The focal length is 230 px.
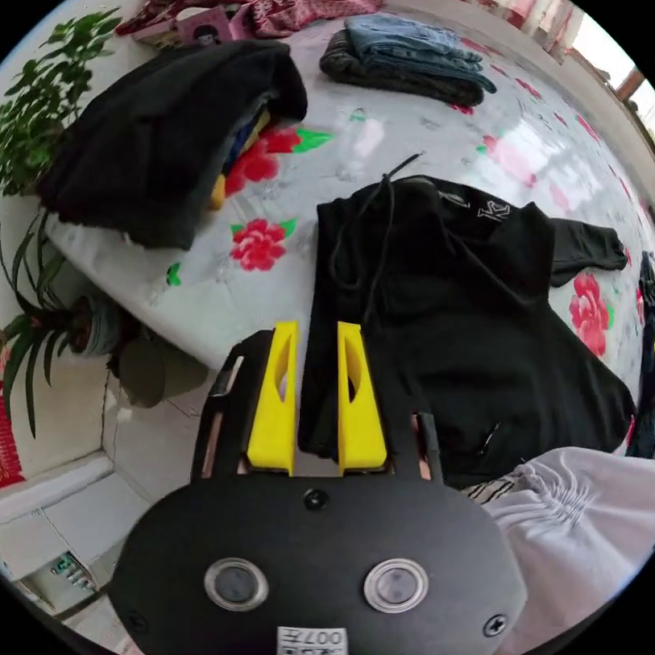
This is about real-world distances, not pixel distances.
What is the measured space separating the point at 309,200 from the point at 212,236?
194 mm

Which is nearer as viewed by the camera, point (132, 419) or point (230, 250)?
point (230, 250)

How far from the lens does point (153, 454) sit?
128.7cm

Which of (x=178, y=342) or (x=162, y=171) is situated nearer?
(x=162, y=171)

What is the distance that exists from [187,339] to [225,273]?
13.9 centimetres

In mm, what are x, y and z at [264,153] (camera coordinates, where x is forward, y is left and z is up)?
(383, 132, 368)

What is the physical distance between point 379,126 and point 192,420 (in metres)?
1.793

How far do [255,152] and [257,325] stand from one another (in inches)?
14.78

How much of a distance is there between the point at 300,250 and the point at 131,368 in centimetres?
122.9

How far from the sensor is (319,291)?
0.345 metres

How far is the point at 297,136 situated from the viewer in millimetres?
386

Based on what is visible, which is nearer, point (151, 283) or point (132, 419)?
point (151, 283)

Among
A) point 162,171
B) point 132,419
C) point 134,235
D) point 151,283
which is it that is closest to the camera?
point 162,171

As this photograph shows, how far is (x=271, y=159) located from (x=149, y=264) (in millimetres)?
333

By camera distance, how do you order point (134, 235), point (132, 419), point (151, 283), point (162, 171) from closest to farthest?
point (162, 171) < point (134, 235) < point (151, 283) < point (132, 419)

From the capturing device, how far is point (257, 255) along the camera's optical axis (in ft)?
1.200

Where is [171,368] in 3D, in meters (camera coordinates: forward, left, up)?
(1.014, 0.826, -0.219)

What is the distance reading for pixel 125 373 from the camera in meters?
0.940

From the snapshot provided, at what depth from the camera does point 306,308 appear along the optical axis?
35.4cm

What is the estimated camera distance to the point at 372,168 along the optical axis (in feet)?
1.248

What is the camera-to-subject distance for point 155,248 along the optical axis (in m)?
0.365

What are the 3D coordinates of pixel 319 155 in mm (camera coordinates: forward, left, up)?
(383, 16, 352)

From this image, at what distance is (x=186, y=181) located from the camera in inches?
9.22
